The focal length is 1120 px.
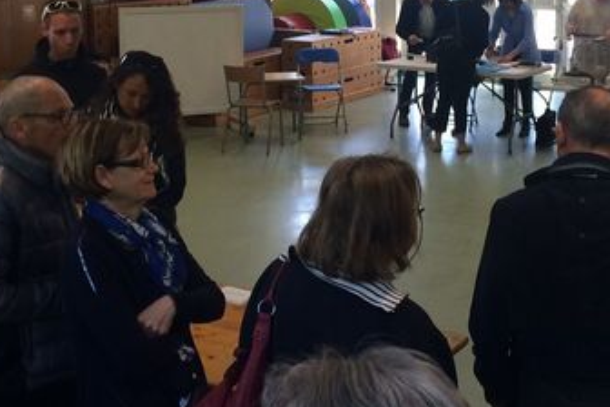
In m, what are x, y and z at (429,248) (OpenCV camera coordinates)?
(0.80, 0.29, 7.17)

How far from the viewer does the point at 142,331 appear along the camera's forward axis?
261 cm

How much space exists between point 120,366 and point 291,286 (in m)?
0.48

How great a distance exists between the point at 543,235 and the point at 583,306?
0.19 m

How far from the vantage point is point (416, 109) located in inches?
512

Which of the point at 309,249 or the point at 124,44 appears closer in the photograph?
the point at 309,249

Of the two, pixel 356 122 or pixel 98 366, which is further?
pixel 356 122

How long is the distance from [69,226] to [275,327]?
0.86 metres

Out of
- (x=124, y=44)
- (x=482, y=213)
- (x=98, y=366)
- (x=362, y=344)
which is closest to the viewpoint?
(x=362, y=344)

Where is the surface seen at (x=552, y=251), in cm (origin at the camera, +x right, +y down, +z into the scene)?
(58, 11, 260)

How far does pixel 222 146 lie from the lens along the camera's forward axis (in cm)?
1079

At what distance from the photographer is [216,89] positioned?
11.6 m

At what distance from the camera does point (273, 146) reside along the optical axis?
10.9 metres

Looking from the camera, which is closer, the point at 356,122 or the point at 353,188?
the point at 353,188

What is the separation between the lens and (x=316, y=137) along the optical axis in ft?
37.1

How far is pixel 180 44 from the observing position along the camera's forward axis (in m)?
11.4

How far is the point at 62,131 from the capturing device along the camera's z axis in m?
3.03

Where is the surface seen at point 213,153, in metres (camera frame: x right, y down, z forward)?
(-0.85, -0.47, 10.54)

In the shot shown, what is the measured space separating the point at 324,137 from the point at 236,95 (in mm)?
1115

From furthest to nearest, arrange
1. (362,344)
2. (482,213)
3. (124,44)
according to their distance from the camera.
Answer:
(124,44), (482,213), (362,344)

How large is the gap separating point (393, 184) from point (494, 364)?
673 mm

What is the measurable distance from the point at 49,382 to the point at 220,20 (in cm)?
888

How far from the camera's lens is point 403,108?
11715mm
